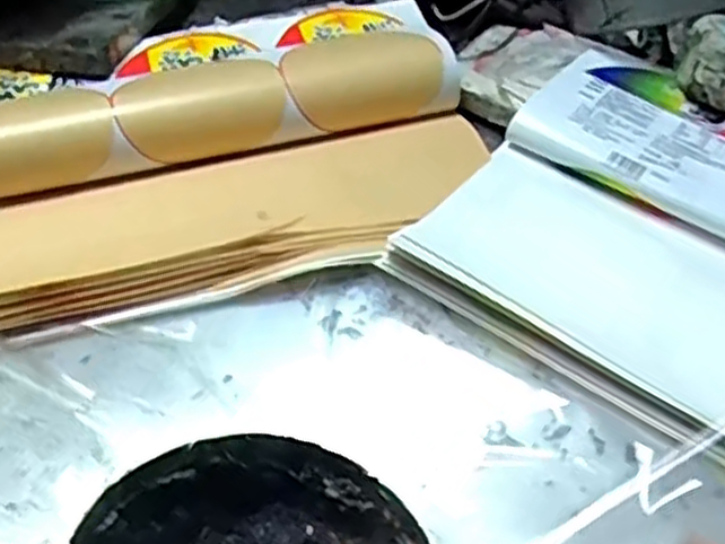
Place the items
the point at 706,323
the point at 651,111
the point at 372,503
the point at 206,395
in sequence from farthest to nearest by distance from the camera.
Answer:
1. the point at 651,111
2. the point at 706,323
3. the point at 206,395
4. the point at 372,503

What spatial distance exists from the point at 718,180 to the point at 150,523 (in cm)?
46.9

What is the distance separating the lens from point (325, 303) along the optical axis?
0.558m

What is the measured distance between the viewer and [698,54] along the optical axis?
655 millimetres

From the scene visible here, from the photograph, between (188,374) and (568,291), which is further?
(568,291)

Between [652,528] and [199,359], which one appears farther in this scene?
[199,359]

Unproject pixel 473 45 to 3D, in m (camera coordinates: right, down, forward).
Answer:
(0.100, -0.203, 0.751)

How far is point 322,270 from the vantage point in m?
0.564

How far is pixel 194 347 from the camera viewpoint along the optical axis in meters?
0.521

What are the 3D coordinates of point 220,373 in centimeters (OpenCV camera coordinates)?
(-8.8, 6.3, 51.6)

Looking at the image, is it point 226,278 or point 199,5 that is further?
point 199,5

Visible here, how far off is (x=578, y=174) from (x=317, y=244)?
8.68 inches

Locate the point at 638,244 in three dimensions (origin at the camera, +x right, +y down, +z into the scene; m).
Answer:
(0.206, -0.021, 0.630)

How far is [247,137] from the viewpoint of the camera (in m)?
0.624

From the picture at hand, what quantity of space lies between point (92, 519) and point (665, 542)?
29.8cm

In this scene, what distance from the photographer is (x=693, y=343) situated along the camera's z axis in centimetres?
61.8

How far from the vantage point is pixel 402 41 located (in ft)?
2.310

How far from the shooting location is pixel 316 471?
42.6 cm

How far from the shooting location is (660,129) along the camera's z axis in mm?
665

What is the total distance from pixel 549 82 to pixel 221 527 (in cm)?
45.5

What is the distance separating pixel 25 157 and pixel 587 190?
16.44 inches

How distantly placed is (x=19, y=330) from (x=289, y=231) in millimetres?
183

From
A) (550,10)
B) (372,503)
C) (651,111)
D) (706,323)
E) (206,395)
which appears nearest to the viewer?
(372,503)
